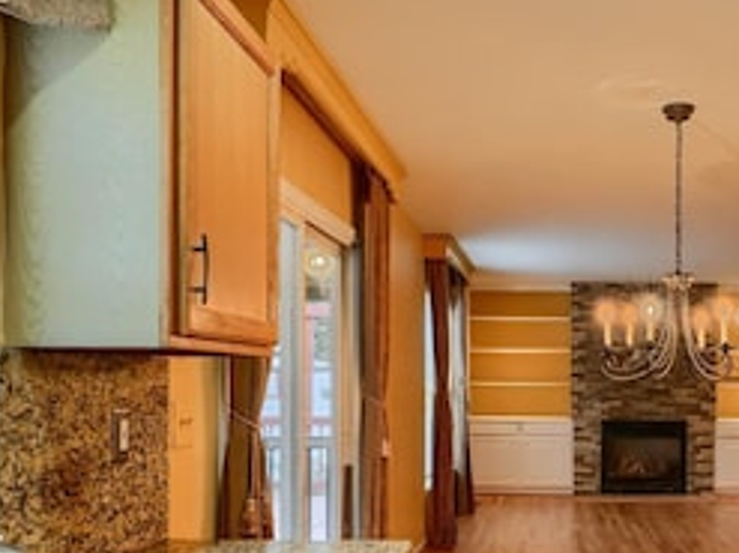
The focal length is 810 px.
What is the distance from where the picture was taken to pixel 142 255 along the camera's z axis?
5.34ft

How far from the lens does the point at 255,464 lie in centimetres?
263

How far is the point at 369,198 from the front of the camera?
426 centimetres

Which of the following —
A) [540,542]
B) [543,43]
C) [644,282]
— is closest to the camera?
[543,43]

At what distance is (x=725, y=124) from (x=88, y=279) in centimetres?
294

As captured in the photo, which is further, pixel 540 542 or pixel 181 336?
pixel 540 542

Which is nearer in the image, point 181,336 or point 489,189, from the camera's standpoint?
point 181,336

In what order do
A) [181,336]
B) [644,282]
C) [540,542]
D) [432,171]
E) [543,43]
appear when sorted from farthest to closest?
1. [644,282]
2. [540,542]
3. [432,171]
4. [543,43]
5. [181,336]

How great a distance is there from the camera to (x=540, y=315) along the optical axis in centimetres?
950

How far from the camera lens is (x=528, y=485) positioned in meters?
9.13

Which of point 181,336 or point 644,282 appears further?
point 644,282

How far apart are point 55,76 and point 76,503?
85 cm

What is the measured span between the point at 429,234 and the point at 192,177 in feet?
16.3

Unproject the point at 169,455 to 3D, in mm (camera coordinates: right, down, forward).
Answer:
(-499, 480, 2257)

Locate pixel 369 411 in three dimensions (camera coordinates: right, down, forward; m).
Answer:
(0.02, 0.71, 4.28)

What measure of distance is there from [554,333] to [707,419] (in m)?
2.07

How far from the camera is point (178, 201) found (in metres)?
1.67

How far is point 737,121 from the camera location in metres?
3.51

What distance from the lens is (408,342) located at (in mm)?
5733

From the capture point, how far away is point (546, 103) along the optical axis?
349cm

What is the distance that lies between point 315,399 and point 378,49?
1718mm

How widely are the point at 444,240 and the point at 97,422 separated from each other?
4.90 metres

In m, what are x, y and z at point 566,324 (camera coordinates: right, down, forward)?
(2.36, 0.57, 9.40)
